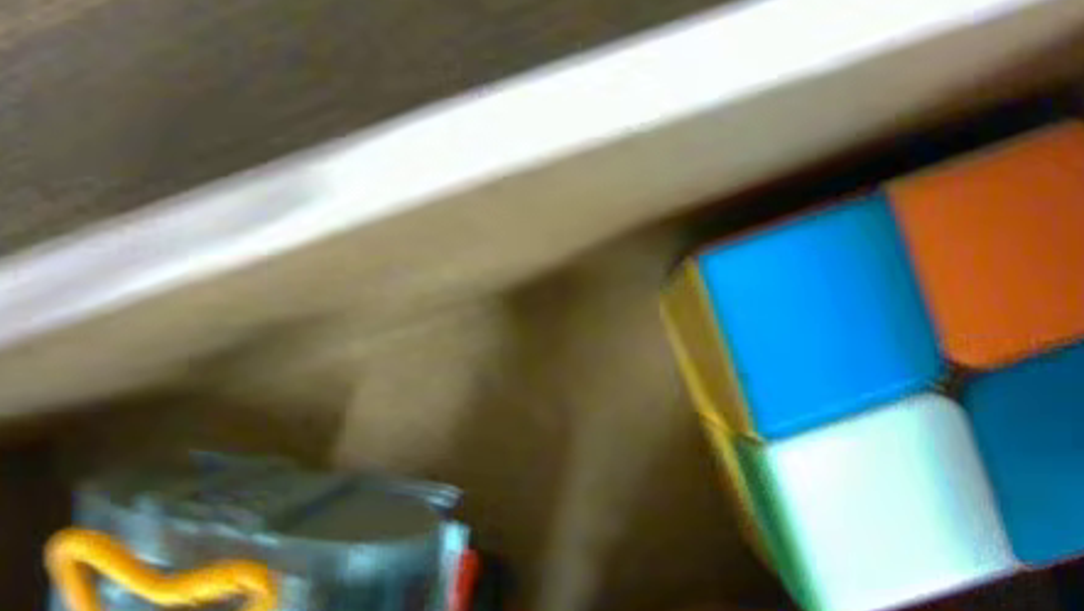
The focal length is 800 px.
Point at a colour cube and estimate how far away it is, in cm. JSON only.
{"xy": [930, 359], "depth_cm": 9.0}
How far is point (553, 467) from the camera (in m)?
0.155
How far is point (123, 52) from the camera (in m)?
0.166
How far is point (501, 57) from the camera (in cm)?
15.6
